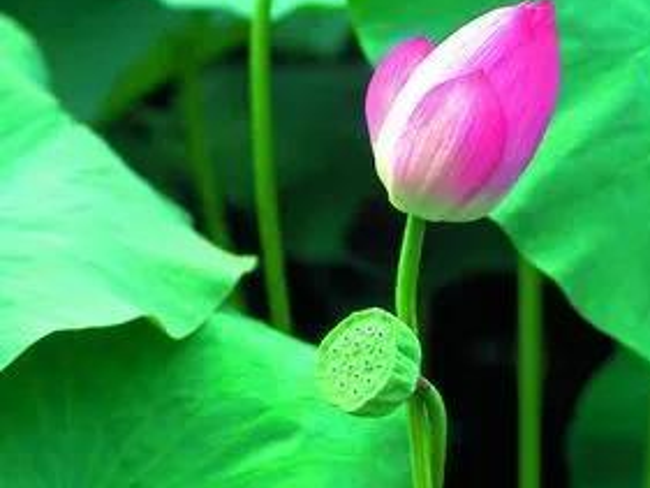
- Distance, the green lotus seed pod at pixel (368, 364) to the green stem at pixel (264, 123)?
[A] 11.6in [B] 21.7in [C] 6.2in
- B
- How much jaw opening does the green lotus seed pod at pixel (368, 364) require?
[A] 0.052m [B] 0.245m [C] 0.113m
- A
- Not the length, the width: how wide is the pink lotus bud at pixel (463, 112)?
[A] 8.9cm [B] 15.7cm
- A
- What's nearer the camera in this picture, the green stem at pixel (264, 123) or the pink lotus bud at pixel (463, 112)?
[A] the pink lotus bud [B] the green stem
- A
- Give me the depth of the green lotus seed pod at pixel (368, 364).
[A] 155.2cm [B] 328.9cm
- A
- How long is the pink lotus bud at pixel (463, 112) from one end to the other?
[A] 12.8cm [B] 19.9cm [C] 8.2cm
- A
